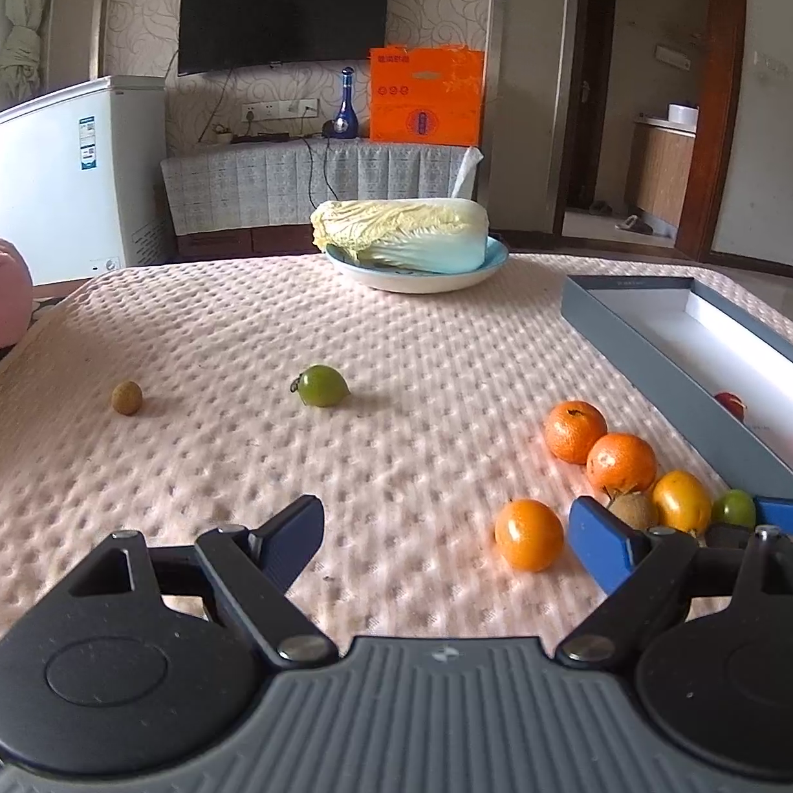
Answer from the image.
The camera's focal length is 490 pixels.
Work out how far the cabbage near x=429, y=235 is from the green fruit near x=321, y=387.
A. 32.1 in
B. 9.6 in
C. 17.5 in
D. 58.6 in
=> B. 9.6 in
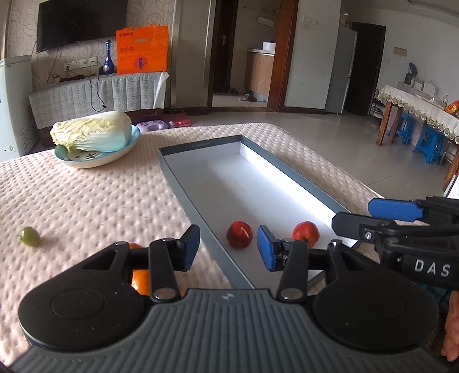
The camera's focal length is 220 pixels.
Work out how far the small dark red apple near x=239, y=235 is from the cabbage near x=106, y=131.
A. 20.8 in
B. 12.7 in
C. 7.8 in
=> B. 12.7 in
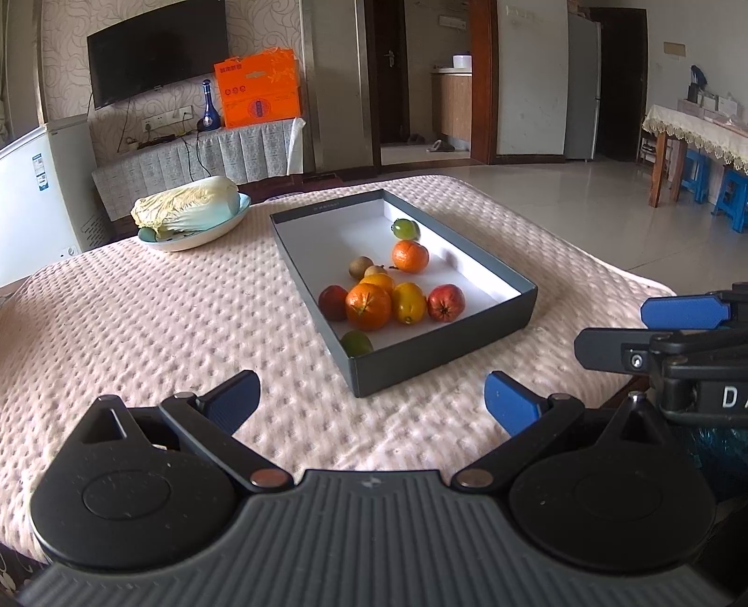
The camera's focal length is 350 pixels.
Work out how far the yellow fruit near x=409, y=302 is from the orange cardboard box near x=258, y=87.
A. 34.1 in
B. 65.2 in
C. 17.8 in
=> B. 65.2 in
